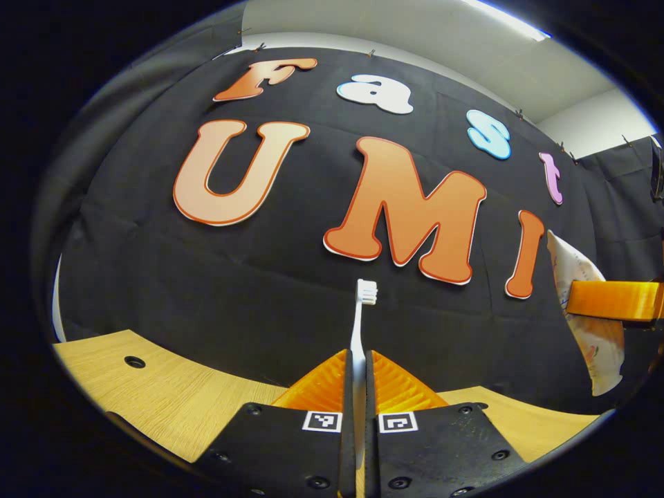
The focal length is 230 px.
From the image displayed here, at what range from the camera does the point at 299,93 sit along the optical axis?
1.787 feet

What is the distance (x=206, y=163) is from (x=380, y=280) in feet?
1.820

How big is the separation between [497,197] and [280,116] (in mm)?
704

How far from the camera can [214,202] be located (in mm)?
462

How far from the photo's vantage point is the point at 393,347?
46.9 cm

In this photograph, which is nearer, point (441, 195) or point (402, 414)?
point (402, 414)

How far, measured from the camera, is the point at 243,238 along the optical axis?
463 mm

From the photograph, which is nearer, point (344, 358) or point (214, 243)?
point (344, 358)

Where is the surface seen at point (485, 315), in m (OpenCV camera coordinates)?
(0.422, 0.213, 0.482)

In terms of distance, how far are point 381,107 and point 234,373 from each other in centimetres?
95.1

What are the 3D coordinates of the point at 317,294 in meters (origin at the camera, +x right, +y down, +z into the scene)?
(-0.033, 0.110, 0.467)

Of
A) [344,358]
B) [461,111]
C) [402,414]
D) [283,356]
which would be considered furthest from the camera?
[461,111]

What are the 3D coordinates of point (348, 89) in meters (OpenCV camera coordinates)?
(0.034, -0.609, 0.559)

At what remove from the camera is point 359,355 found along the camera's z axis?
4.99 inches

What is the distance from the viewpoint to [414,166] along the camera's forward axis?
510mm

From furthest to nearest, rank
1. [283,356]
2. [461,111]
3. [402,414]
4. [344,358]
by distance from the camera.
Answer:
[461,111] > [283,356] > [344,358] > [402,414]

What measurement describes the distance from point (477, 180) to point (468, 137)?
0.741 ft

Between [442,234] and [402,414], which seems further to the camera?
[442,234]

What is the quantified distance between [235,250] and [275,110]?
0.474m

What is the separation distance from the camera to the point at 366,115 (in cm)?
54.4

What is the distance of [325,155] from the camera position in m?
0.501

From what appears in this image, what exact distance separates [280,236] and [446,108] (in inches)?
31.64

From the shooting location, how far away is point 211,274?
44.8cm
